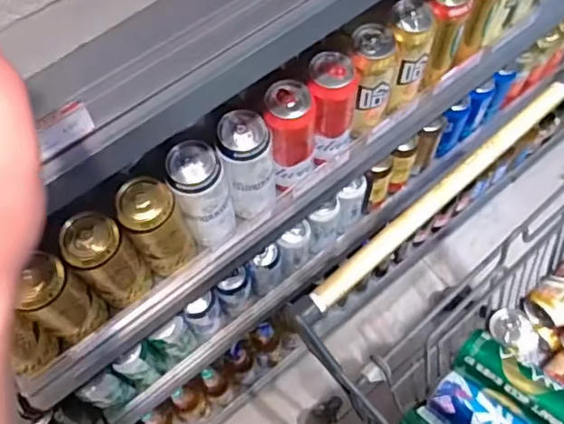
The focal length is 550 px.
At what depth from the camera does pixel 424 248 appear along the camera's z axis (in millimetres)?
1551

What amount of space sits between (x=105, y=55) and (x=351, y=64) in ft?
1.074

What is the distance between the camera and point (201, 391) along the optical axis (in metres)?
1.226

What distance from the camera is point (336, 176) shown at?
0.801 meters

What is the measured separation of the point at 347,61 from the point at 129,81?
0.322 meters

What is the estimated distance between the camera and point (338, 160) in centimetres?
77.0

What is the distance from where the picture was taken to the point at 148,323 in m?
0.747

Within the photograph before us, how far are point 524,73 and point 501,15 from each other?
415 mm

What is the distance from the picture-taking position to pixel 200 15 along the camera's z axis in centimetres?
44.0

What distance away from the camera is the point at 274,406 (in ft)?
4.884

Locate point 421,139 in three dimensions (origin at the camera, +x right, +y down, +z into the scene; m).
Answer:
(0.261, -0.135, 1.033)

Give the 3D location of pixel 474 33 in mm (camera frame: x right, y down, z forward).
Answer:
(276, -256, 792)

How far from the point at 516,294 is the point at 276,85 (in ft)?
1.456

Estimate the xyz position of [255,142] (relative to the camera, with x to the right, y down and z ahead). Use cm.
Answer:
(-3.0, -7.9, 62.4)

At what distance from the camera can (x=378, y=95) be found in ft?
2.329

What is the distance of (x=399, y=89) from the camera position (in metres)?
0.756

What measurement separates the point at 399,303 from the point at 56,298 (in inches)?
47.94

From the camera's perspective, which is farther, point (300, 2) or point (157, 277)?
point (157, 277)

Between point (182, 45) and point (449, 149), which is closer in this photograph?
point (182, 45)

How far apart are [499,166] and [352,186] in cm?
70.1

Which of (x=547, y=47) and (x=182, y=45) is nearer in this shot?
(x=182, y=45)

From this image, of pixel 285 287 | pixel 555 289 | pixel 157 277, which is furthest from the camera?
pixel 285 287

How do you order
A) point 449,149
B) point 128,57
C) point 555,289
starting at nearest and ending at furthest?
point 128,57, point 555,289, point 449,149
